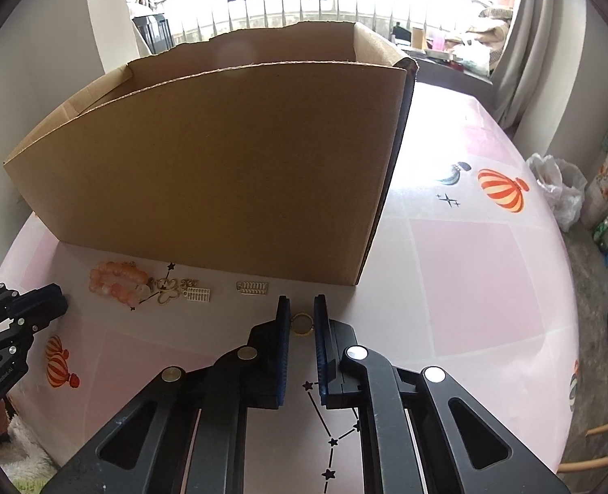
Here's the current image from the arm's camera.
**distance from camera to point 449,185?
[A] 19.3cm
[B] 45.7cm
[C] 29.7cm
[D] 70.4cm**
[A]

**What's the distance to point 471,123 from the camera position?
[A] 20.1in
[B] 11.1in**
[B]

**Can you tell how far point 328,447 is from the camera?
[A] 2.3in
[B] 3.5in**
[B]

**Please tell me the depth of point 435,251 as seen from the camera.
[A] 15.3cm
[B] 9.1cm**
[A]

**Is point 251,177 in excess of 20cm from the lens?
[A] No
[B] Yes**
[A]

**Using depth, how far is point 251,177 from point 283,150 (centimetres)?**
1.8cm

